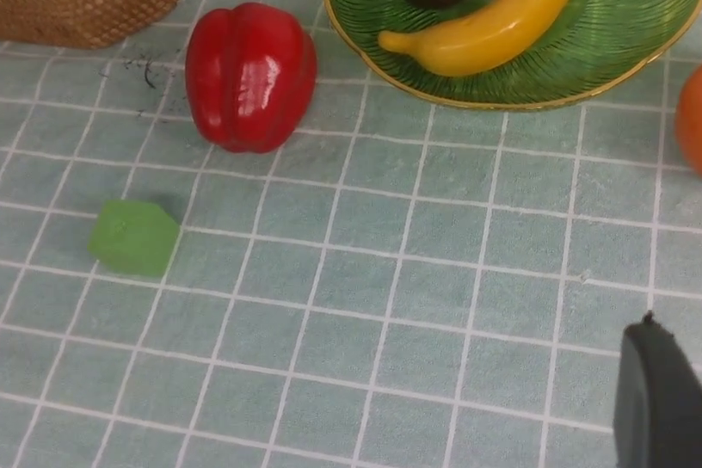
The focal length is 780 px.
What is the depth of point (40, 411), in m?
0.456
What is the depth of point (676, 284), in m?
0.434
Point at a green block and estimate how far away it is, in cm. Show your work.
Position in the image: (135, 231)
Opposite edges: (94, 225), (173, 250)
Span in the image = sqrt((173 - 94)^2 + (250 - 225)^2) = 83 px
Actual span ≈ 4.8 cm
Depth = focal length * actual span / span in the image = 780 * 4.8 / 83 = 45.1 cm
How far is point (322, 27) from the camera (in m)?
0.560
